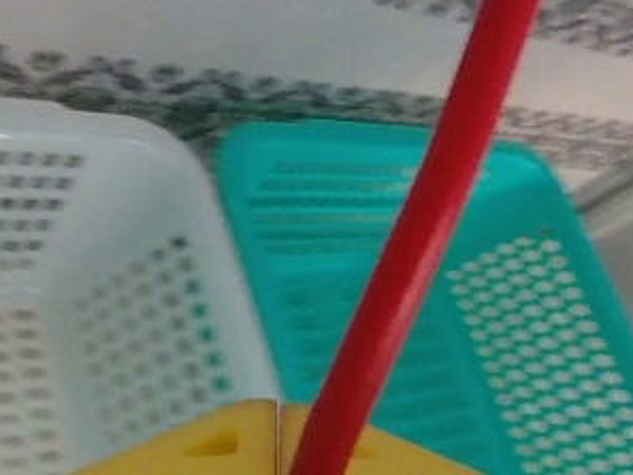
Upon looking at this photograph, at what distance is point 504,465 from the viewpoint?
0.538 metres

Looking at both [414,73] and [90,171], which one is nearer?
[90,171]

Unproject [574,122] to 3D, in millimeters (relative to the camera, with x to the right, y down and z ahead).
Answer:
(187, -84, 613)

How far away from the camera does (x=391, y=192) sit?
0.499 meters

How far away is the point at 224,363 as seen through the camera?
339mm

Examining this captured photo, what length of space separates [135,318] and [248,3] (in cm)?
14.7

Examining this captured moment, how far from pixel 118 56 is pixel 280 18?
0.250 feet

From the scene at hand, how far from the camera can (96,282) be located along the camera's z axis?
381 mm

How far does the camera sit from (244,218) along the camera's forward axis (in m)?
0.375

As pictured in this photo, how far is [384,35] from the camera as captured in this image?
420mm

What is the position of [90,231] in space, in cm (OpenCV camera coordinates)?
(-10.1, -0.3, 37.4)

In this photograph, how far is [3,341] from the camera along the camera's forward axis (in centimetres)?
38.1

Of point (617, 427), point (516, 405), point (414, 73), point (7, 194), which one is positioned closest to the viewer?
point (7, 194)

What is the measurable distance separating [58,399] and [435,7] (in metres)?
0.259

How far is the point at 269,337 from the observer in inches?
13.79

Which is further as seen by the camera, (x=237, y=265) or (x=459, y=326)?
(x=459, y=326)

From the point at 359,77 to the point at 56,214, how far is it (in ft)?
0.589

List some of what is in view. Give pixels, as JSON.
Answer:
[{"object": "red cable", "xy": [457, 135]}]
